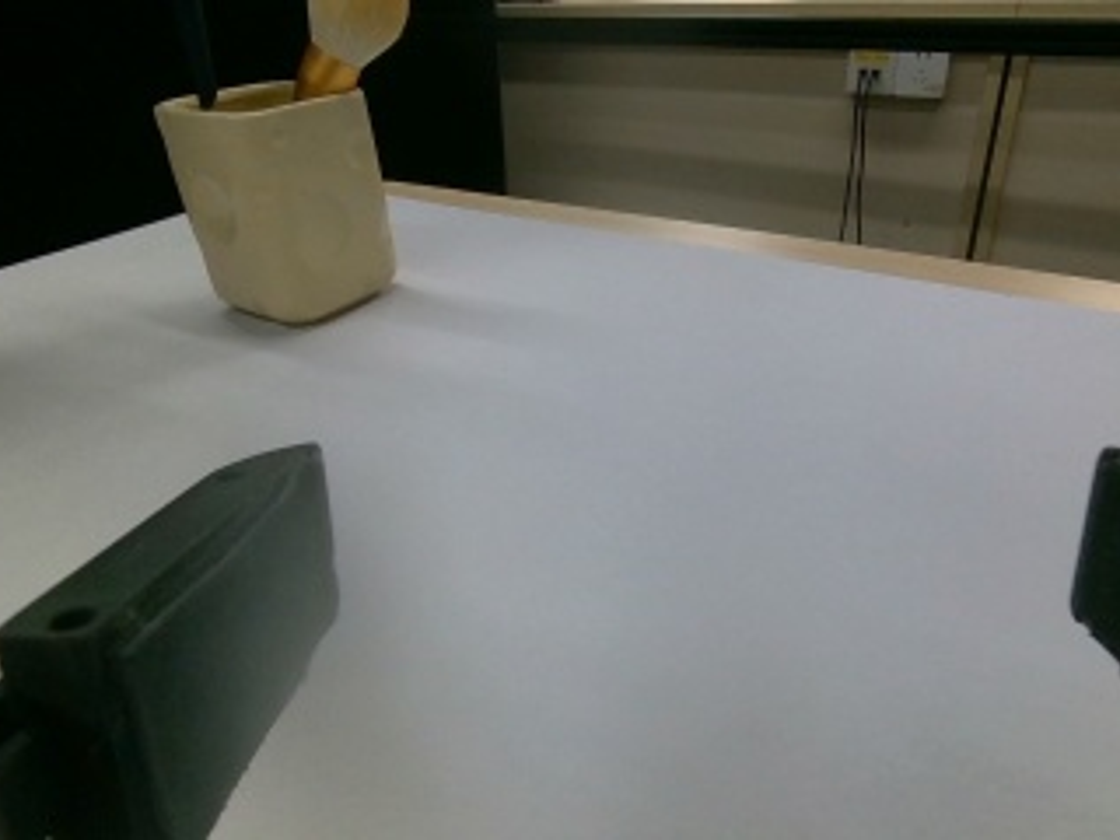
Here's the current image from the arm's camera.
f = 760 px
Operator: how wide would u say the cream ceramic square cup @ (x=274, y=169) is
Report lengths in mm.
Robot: Around 95 mm across.
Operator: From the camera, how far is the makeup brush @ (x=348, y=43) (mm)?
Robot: Close to 365 mm.
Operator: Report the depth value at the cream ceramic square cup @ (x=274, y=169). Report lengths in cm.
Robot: It's about 35.8 cm away.
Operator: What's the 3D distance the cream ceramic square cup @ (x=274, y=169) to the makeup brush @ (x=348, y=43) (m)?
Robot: They're about 0.071 m apart.
